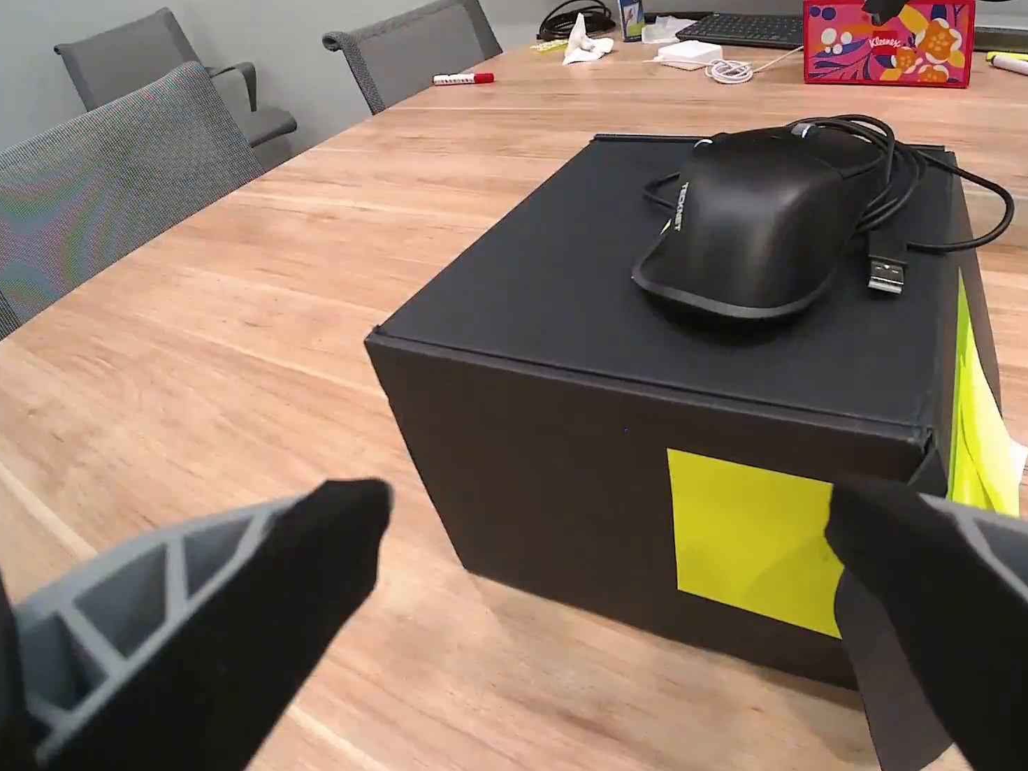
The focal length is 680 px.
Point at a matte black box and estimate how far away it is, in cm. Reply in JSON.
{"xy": [541, 386], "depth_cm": 23.5}
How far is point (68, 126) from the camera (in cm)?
80.1
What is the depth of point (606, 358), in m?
0.236
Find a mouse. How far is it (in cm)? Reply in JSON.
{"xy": [764, 204], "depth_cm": 23.3}
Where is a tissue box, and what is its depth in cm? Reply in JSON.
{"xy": [920, 45], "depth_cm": 87.4}
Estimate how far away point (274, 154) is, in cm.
239.6
